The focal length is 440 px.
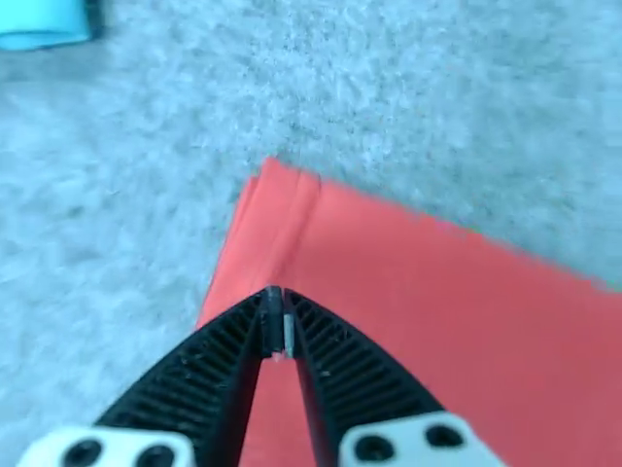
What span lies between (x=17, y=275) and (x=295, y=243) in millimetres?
94

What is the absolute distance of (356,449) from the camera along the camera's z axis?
7.2cm

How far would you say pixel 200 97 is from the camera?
147 millimetres

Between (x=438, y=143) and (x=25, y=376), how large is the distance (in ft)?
0.544

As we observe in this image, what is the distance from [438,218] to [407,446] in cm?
10.5

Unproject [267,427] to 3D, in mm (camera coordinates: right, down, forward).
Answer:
(-12, 75, 166)

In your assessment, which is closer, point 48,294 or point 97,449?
point 97,449

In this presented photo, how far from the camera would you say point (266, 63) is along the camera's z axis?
0.149 m

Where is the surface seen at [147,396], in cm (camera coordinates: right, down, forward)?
(-2.9, 3.3, 8.6)

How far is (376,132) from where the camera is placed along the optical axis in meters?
0.155

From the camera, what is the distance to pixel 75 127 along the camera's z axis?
14.4cm

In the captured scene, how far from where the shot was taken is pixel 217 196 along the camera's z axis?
15.1 cm

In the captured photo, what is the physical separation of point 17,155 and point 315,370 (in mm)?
121

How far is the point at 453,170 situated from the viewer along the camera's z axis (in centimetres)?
16.3

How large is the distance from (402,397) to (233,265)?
0.278 feet

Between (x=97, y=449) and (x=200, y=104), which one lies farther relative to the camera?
(x=200, y=104)

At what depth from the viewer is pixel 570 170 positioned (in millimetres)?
167

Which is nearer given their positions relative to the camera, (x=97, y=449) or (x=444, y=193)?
(x=97, y=449)

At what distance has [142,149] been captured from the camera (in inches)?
5.78

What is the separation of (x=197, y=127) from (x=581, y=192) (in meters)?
0.143

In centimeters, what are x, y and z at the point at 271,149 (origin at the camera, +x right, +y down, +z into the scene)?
(-0.9, -2.7, 15.1)
